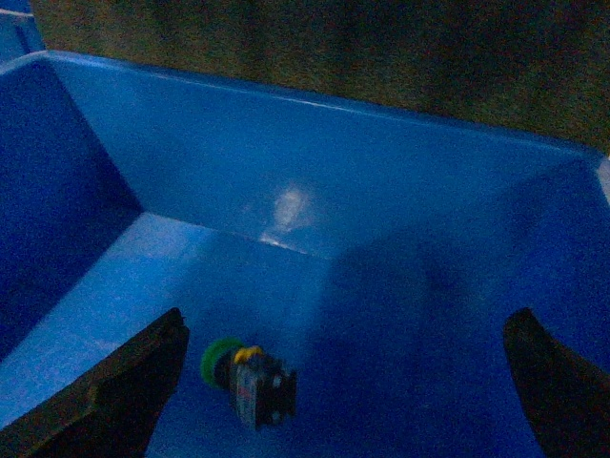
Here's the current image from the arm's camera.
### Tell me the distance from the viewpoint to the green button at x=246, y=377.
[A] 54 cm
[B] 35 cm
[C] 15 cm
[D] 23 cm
D

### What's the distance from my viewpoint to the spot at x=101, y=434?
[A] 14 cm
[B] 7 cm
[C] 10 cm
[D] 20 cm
B

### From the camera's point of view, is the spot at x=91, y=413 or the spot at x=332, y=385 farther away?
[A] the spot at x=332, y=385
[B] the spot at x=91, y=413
A

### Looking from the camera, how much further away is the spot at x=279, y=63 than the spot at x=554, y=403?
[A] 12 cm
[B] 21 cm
B

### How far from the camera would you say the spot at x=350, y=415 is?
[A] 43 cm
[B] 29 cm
B

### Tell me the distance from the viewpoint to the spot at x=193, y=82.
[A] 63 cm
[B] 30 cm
B

